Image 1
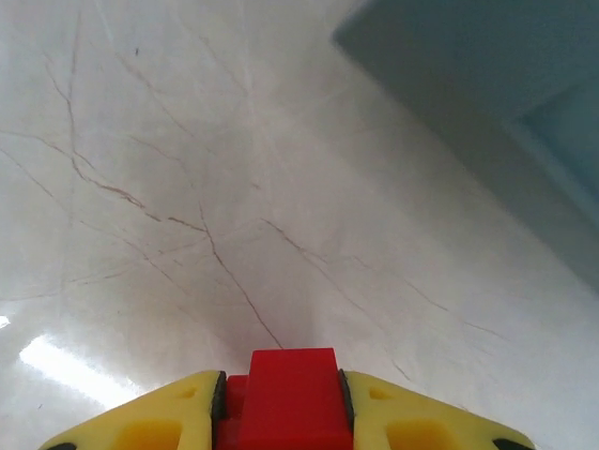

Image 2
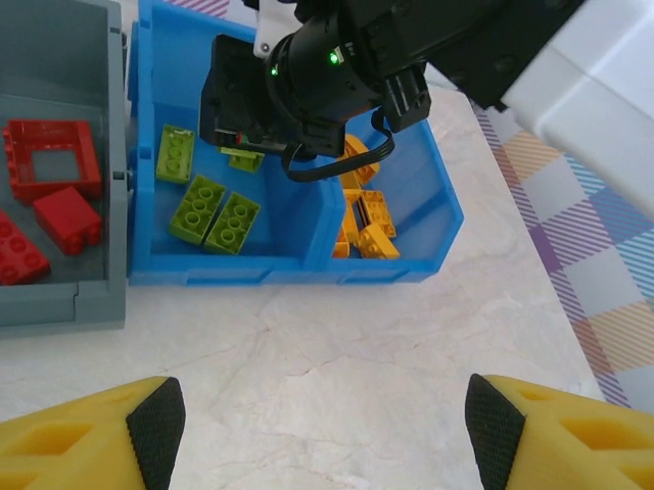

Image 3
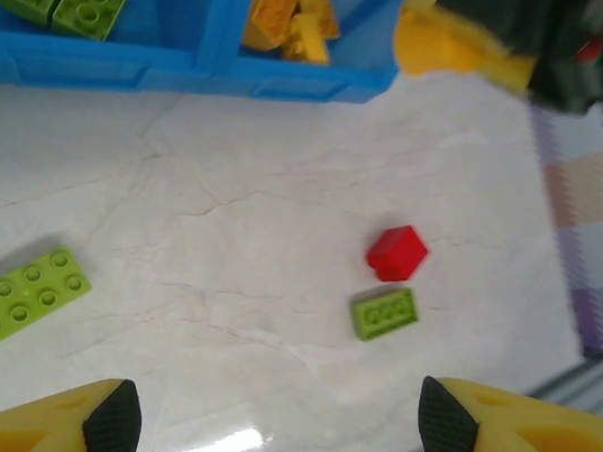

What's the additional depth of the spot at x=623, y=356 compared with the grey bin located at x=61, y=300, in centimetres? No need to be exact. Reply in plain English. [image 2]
Subtracting the depth of the grey bin located at x=61, y=300 from that of the spot at x=623, y=356 gives 34 centimeters.
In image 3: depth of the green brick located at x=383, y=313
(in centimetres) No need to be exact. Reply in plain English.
The camera is separated from the green brick located at x=383, y=313 by 38 centimeters.
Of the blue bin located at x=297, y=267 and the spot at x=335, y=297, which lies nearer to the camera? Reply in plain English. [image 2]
Of the blue bin located at x=297, y=267 and the spot at x=335, y=297, the shallower in depth is the blue bin located at x=297, y=267.
